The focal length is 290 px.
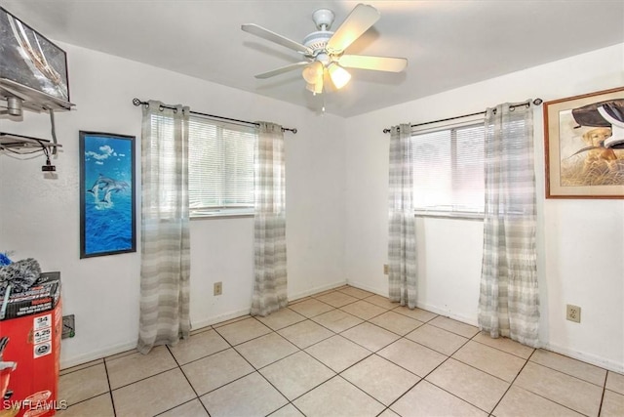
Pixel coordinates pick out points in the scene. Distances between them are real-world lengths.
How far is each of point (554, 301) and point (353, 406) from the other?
187 cm

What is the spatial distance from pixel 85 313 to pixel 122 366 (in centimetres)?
48

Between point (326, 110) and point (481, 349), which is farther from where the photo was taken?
point (326, 110)

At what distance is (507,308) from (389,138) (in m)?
2.09

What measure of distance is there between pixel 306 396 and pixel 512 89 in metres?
2.93

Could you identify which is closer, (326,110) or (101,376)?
(101,376)

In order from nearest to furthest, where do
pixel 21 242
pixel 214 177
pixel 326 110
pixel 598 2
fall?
pixel 598 2
pixel 21 242
pixel 214 177
pixel 326 110

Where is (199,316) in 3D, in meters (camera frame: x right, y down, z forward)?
(-1.07, 1.02, 2.75)

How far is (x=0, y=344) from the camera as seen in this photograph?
131 cm

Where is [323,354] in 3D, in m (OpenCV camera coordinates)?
(0.09, 1.16, 2.30)

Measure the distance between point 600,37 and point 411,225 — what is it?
1980 millimetres

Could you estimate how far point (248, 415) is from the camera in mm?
1672

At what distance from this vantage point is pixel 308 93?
306 centimetres

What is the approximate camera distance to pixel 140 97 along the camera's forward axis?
2.39 m

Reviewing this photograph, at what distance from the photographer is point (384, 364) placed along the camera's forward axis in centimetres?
216

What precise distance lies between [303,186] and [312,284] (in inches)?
49.2

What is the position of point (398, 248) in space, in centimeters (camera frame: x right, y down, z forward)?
(97, 45, 325)

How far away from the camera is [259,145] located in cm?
300

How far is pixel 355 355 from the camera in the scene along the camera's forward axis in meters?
2.29

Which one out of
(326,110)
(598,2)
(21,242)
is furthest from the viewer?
(326,110)

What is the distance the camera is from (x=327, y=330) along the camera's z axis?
271 centimetres

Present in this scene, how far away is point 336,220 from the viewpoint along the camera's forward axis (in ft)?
12.9

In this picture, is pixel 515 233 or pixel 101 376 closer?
pixel 101 376
